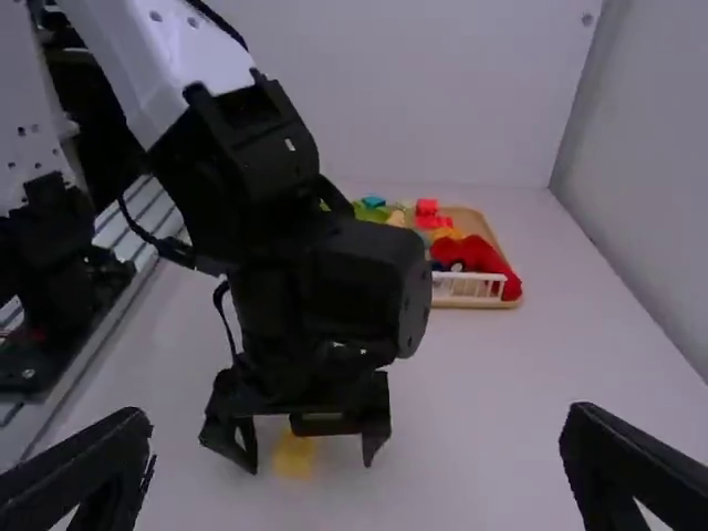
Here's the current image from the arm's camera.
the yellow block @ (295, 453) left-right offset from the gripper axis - left 5.5 centimetres
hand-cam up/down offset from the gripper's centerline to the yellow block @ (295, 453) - down 24.2 centimetres
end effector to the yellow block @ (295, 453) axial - 20.6 centimetres
